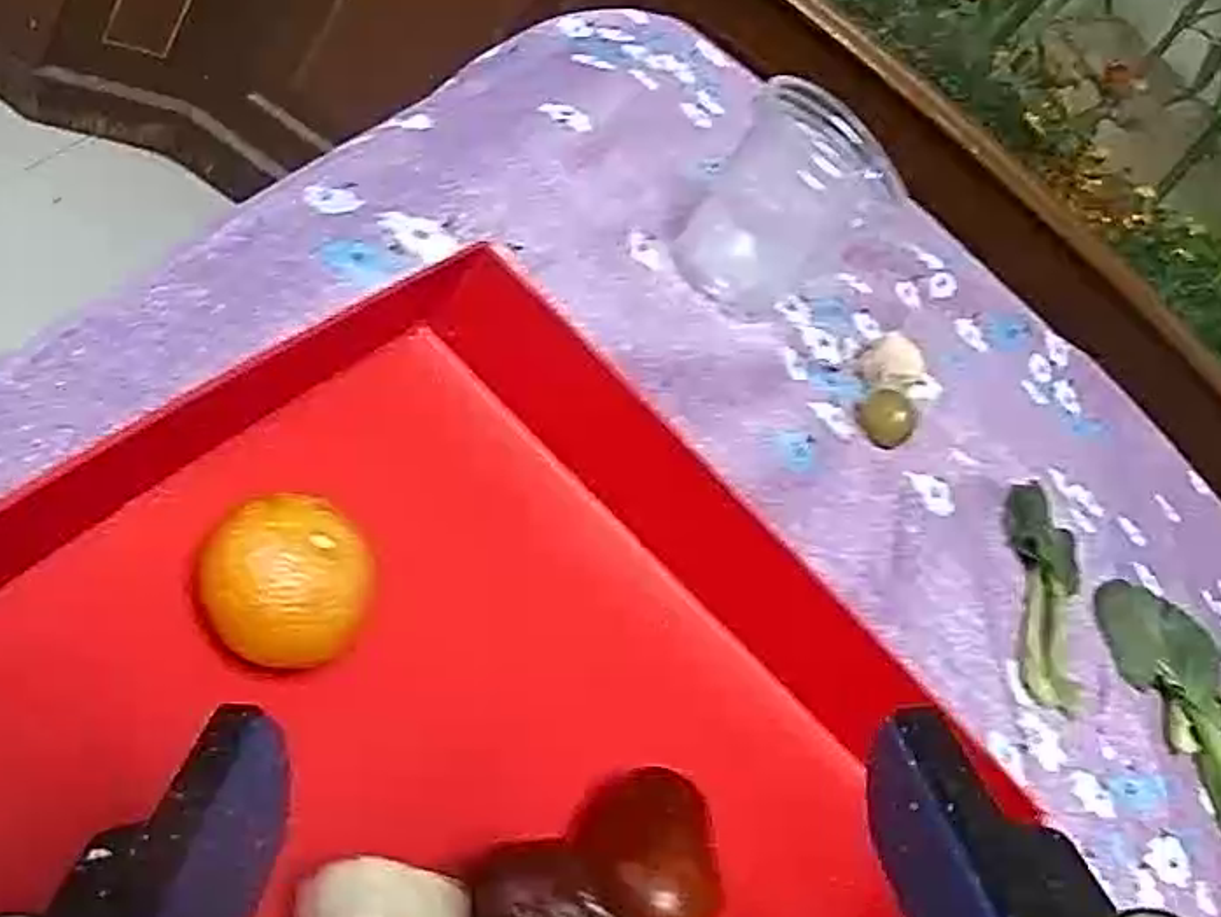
If the image were rotated a full 360 degrees, which side would the orange at pixel <287, 567> be on, left or right?

left

If the orange at pixel <287, 567> were pushed a little toward the left edge of the frame, would it get farther from the centre?

yes

